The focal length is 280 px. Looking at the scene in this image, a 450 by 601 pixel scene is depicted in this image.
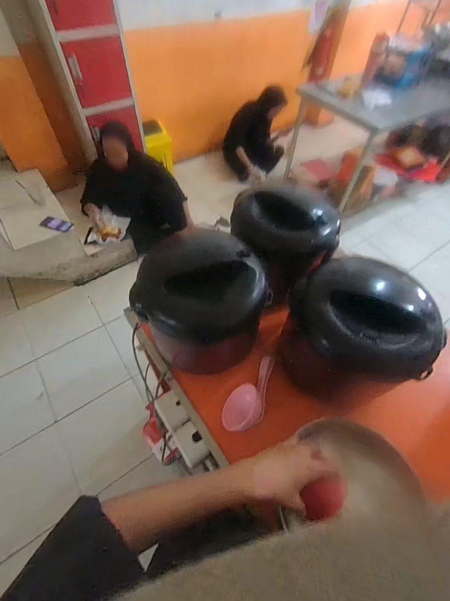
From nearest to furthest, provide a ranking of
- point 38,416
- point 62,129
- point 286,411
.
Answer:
point 286,411 < point 38,416 < point 62,129

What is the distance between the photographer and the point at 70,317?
1.813 meters

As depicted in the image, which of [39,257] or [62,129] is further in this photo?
[62,129]

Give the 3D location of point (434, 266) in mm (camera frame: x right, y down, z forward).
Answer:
(1393, -228, 1849)

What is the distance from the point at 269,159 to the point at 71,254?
1922 mm

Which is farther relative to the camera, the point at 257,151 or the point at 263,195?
the point at 257,151

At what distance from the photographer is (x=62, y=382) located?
1.467 metres

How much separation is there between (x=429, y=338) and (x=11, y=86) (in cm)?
228.4

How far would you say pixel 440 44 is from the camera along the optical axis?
1.805 metres

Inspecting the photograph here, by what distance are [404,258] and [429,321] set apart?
72.40 inches

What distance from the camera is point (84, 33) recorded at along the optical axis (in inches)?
56.27

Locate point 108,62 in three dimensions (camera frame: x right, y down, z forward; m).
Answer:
(-0.659, -1.348, 1.574)

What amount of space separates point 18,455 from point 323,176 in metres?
2.759

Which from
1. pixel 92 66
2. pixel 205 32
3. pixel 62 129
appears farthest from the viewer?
pixel 205 32

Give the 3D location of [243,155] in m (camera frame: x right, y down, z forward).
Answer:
(0.166, -1.286, 2.474)

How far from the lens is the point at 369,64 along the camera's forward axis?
186.0cm

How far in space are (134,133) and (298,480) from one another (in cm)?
216.8

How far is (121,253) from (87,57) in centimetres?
106.7

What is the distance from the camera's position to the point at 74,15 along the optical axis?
1367mm

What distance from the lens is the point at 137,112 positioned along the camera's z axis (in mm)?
1820

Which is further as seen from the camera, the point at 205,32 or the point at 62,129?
the point at 205,32

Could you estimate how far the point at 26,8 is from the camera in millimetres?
1483

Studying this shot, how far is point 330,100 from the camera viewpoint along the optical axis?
178.6 cm
